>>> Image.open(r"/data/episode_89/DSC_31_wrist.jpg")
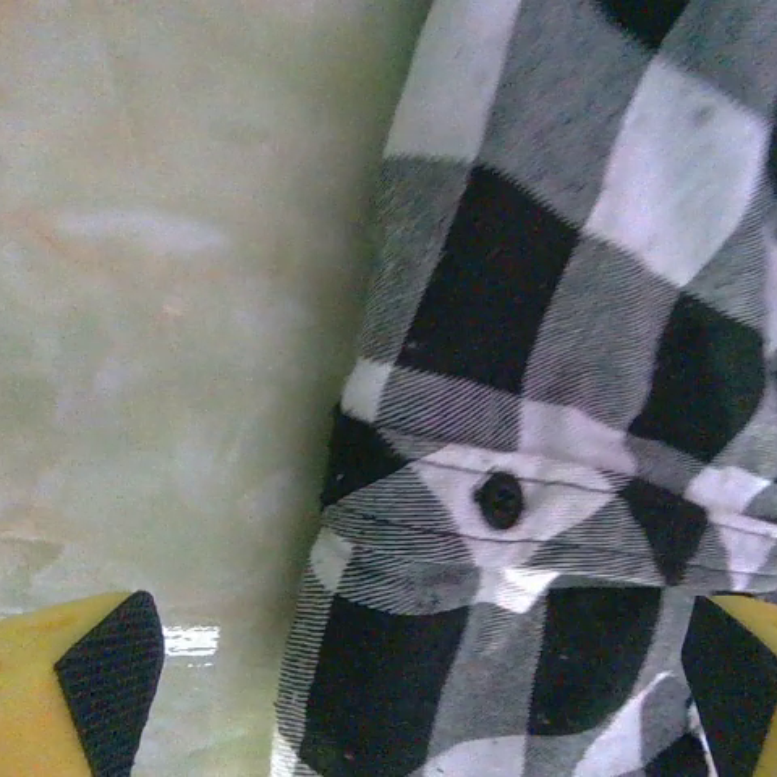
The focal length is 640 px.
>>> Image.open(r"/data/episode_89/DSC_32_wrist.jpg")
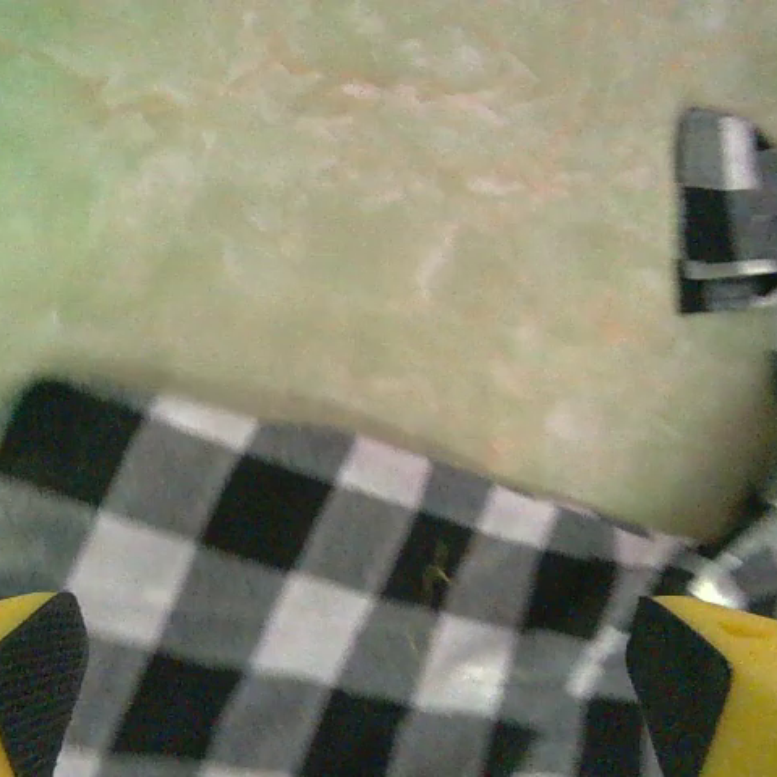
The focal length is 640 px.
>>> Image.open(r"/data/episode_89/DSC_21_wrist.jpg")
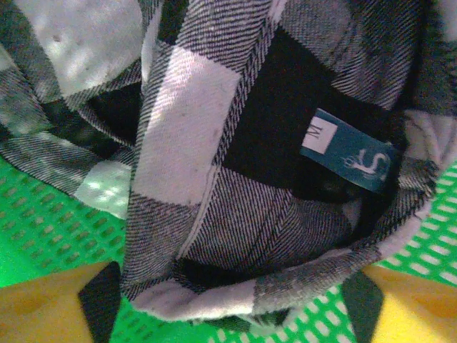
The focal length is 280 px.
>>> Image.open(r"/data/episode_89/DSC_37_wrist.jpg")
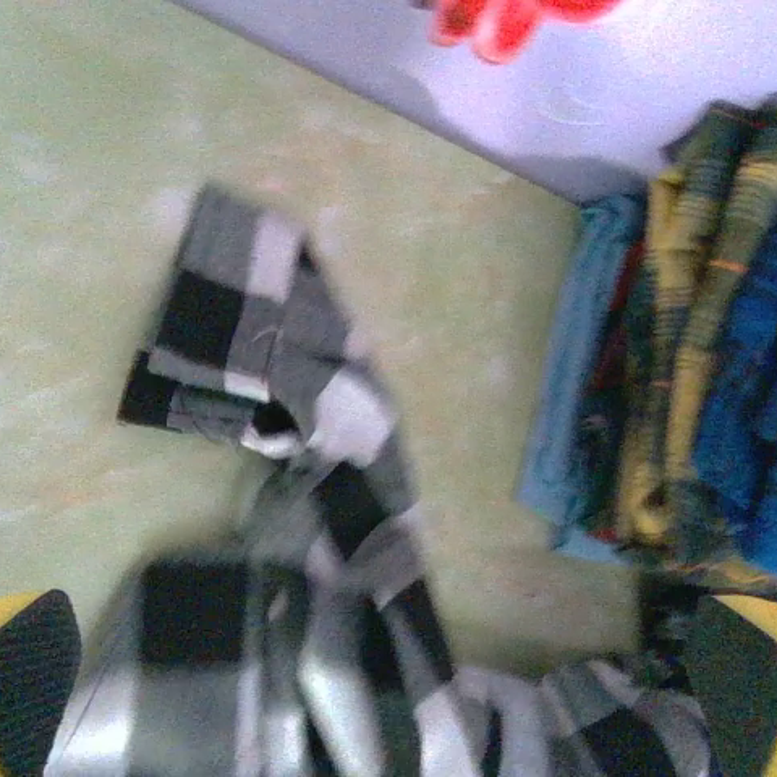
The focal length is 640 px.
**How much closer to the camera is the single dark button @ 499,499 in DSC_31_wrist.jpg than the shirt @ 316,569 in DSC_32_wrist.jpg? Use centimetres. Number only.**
11.5

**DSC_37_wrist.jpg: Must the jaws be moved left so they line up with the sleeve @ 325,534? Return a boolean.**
true

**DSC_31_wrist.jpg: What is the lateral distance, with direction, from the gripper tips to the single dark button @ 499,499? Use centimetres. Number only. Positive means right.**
+1.7

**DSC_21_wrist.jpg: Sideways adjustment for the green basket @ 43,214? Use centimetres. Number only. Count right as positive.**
-9.9

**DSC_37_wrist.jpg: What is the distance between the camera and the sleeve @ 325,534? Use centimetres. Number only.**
25.3

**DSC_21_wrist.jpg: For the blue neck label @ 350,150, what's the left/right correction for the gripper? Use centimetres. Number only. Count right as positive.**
+3.6

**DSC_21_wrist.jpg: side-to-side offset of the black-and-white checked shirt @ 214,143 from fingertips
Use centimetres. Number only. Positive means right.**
-0.5

